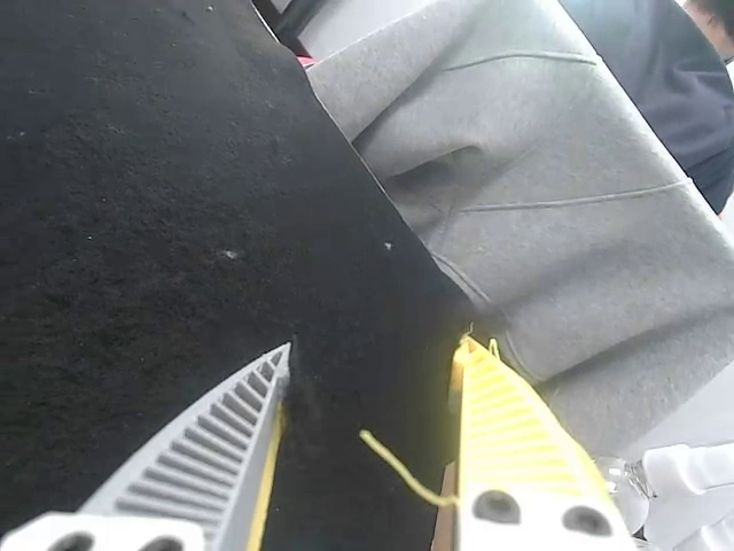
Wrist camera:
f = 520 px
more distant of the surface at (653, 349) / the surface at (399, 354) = the surface at (653, 349)
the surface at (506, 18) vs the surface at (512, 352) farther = the surface at (512, 352)
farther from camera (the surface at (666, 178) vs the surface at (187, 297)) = the surface at (666, 178)
